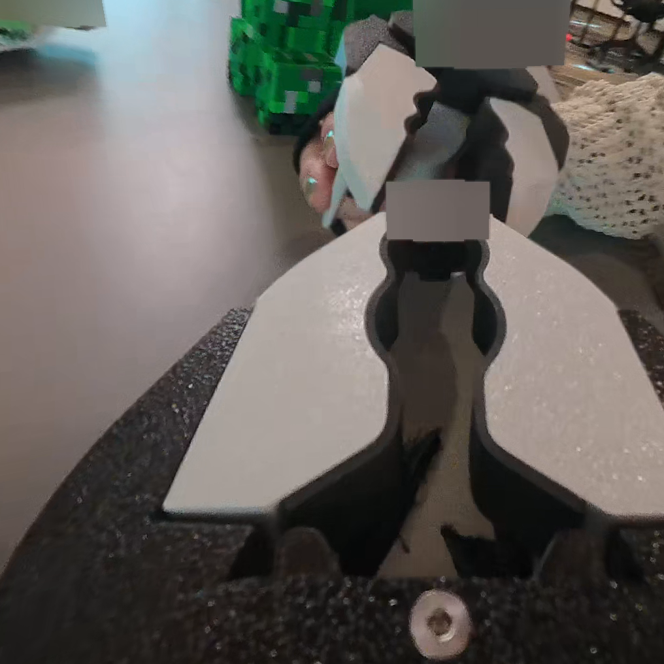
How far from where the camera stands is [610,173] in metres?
0.308

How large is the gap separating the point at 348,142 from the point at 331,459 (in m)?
0.106

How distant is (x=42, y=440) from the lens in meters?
0.192

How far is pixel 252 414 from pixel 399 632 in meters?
0.036

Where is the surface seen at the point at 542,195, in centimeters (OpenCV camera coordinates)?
(6.7, -4.3, 15.4)

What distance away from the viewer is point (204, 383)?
0.086 m

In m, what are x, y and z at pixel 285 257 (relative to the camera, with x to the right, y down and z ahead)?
(-0.021, -0.039, 0.274)

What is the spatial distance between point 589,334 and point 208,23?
22.27 inches

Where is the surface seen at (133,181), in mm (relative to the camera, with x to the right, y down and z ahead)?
(-104, -83, 302)

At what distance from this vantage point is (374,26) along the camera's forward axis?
202mm

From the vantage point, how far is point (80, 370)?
21.1cm

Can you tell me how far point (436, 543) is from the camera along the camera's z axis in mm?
179

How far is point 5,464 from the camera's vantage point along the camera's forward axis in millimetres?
186

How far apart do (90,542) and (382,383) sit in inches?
1.55

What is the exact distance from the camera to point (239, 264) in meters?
0.265

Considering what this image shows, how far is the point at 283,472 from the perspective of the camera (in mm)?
73
